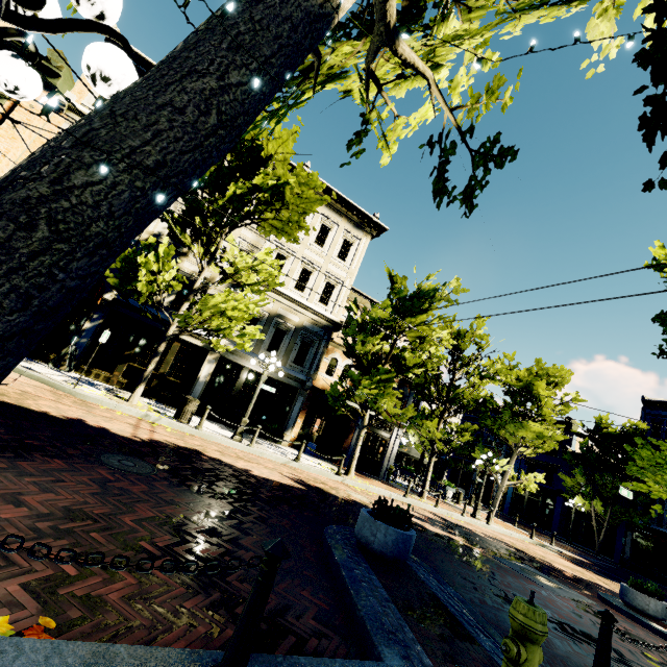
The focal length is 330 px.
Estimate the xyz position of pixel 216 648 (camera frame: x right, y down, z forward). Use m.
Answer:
(-0.90, 2.41, 2.55)

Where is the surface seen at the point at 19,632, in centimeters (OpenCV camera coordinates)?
(-196, 187, 208)

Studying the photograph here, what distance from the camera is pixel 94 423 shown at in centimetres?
773

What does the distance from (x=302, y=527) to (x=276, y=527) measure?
0.71 metres

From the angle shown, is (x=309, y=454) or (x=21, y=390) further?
(x=309, y=454)

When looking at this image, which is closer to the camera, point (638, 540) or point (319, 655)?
point (319, 655)

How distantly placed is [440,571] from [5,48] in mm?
22764

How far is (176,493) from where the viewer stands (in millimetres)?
5402

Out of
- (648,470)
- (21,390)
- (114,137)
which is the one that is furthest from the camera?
(21,390)

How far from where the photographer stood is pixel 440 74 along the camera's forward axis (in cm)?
436

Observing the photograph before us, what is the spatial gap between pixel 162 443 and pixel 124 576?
596 cm

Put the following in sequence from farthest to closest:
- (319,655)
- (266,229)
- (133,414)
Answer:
(266,229) > (133,414) > (319,655)

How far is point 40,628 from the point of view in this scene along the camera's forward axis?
214 cm

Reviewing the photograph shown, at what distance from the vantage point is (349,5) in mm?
1754

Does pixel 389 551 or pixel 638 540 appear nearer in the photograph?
pixel 389 551

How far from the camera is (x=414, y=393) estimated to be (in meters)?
21.7

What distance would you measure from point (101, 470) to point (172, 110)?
5.77 m

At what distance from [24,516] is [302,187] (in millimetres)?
10813

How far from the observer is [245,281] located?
12930 millimetres

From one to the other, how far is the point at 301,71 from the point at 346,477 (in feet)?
45.3

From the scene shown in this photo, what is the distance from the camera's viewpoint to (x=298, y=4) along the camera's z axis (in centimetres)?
143

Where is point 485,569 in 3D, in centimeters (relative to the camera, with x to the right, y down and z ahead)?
(380, 591, 835)

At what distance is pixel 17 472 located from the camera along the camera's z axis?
407 cm
